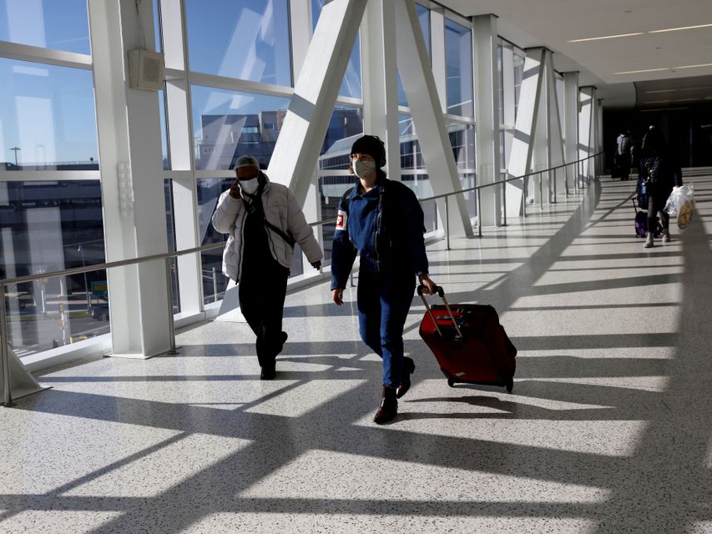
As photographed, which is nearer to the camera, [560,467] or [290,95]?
[560,467]

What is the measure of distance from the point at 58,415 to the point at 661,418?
3606mm

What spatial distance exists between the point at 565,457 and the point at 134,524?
1.99 meters

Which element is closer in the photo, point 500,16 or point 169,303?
point 169,303

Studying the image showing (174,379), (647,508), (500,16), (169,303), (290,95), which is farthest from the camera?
(500,16)

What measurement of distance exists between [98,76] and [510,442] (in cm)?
437

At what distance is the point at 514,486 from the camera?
3.37 metres

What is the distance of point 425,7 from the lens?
48.9ft

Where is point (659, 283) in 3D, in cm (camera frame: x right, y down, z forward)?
(336, 18, 839)

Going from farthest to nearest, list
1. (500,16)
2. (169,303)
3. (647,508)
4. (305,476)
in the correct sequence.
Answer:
1. (500,16)
2. (169,303)
3. (305,476)
4. (647,508)

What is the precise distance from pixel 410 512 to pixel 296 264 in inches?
318

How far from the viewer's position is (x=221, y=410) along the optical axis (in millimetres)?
4762

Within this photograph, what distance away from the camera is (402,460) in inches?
148

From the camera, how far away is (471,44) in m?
17.2

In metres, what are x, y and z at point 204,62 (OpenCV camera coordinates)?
(-1.91, -2.57, 9.69)

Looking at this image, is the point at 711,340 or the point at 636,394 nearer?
the point at 636,394

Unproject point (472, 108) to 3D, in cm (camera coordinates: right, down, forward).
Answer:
(290, -395, 1906)

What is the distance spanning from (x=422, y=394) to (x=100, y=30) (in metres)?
3.87

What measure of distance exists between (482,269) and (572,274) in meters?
1.26

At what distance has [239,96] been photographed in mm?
9762

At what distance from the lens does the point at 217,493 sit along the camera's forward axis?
3.48 metres

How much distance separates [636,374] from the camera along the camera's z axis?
5.04 m

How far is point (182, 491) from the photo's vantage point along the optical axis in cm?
354
